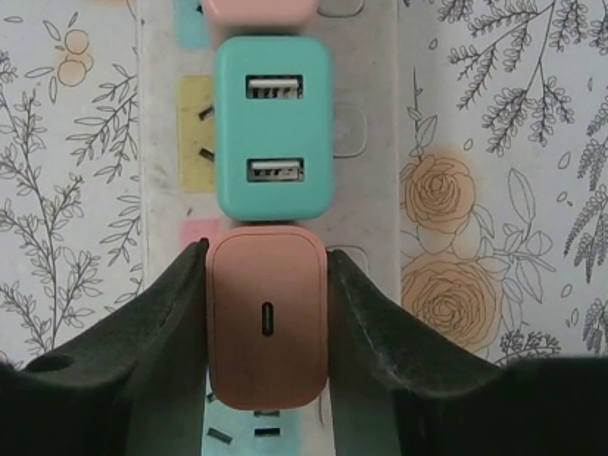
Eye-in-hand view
Of the point at (x=551, y=49) and the point at (x=164, y=111), the shallower in depth is the point at (x=164, y=111).
By my estimate, the point at (x=168, y=216) is seventeen centimetres from the camera.
In this photo, of the point at (x=158, y=328) and the point at (x=513, y=336), the more distant one is the point at (x=513, y=336).
Of the point at (x=147, y=359) and the point at (x=554, y=140), nearest the camera position is the point at (x=147, y=359).
The Euclidean distance from the point at (x=551, y=49) to the point at (x=513, y=336) measures eleven centimetres.
